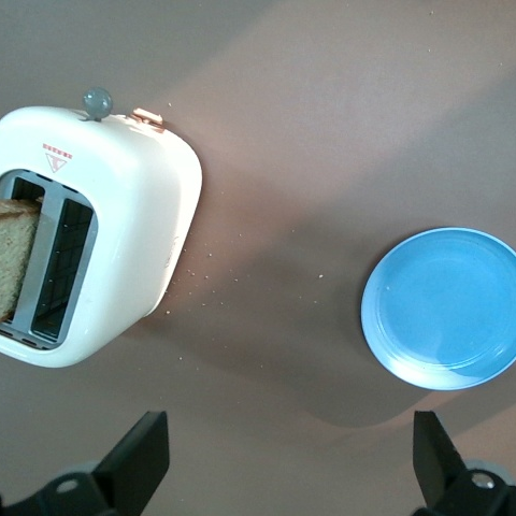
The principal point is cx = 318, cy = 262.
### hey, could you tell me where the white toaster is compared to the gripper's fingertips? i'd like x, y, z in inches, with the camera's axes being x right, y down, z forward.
-6.0, -3.9, 6.5

